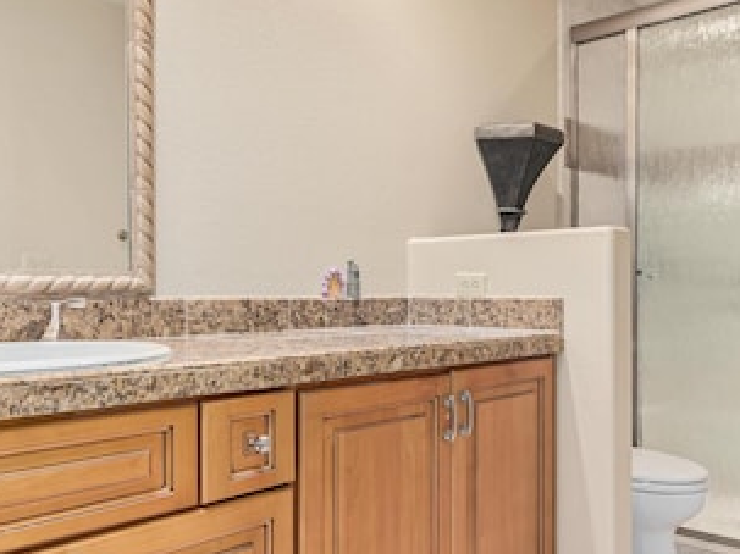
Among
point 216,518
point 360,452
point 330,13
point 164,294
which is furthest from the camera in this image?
point 330,13

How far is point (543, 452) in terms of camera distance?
5.97 feet

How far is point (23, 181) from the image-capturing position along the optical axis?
5.08ft

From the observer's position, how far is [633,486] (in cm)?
211

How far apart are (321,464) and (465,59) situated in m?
1.71

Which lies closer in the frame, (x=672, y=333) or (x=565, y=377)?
(x=565, y=377)

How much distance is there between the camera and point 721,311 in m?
2.41

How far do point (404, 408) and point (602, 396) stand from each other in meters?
0.59

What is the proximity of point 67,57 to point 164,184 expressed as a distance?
0.32 meters

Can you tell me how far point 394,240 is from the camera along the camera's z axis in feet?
7.57

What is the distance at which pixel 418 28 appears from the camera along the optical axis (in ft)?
7.95

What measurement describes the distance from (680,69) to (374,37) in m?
1.08

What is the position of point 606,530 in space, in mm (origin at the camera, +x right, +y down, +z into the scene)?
(571, 612, 1783)

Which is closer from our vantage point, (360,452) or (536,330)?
(360,452)

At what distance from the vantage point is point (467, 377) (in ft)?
5.25

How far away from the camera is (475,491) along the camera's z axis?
161cm

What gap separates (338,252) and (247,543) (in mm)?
1070

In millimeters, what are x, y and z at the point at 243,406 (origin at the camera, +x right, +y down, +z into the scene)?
(-193, 201, 1184)

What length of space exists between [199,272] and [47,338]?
0.39m

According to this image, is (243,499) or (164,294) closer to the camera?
(243,499)

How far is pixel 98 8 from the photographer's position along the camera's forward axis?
166cm

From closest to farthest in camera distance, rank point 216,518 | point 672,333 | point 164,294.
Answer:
point 216,518 < point 164,294 < point 672,333

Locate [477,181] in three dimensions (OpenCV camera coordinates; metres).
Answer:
(0.38, -0.33, 2.63)
